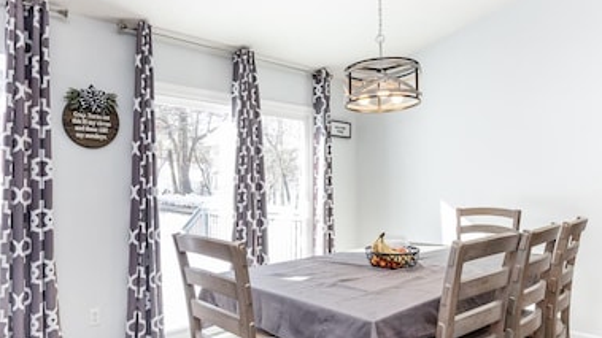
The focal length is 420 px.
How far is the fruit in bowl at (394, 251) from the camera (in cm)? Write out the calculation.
Edges: (365, 250), (419, 250)
True span ≈ 30.2 cm
Apparent span = 419 - 365 = 54 px
Distance from the camera = focal length * true span / apparent span = 420 * 30.2 / 54 = 234.9 cm
